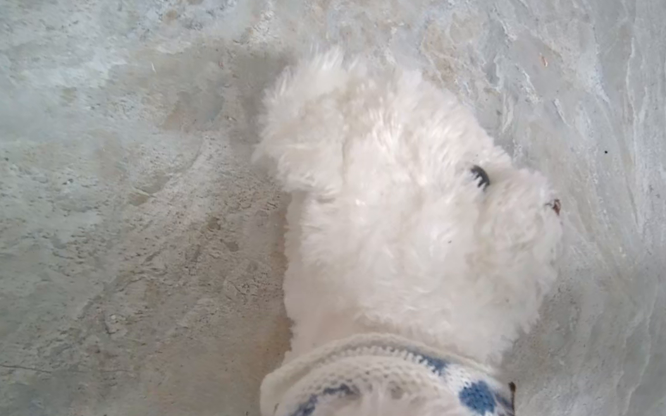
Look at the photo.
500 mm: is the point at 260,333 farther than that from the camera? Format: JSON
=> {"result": false}
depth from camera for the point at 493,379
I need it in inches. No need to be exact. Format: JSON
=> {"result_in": 5}
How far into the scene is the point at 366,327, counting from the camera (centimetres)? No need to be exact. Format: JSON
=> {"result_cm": 13}
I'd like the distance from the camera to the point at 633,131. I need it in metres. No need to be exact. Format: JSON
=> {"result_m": 0.44}
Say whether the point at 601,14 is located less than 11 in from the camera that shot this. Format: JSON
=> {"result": false}
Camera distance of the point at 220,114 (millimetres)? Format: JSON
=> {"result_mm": 229}
